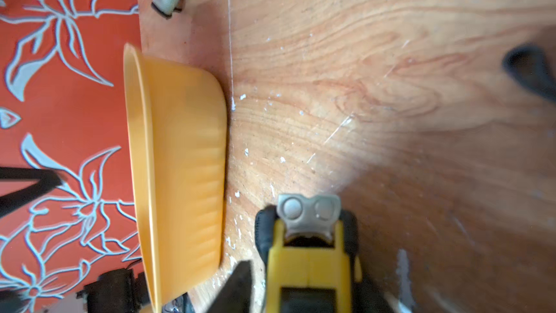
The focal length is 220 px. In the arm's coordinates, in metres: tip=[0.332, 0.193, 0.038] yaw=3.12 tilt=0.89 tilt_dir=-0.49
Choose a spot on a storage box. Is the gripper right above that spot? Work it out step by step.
Storage box: at (181, 163)
Where the gripper would land: (343, 251)
Gap right in the picture ≈ -0.128 m
Gap up in the picture ≈ 0.032 m
Picture right, in the arm's axes = (cos(yaw), sin(yaw)) = (cos(3.12), sin(3.12)) = (-1.000, 0.022)
Picture up, in the arm's axes = (-sin(yaw), cos(yaw)) = (-0.022, -1.000)
Move = gap right * picture right + gap up * picture up = -0.128 * (-1.000, 0.022) + 0.032 * (-0.022, -1.000) = (0.127, -0.035) m
New position = tip + move = (0.332, 0.193) + (0.127, -0.035) = (0.459, 0.158) m
Length of the move = sqrt(0.127^2 + (-0.035)^2) = 0.132 m
Lined up (within 0.02 m)? 0.132 >= 0.02, so no
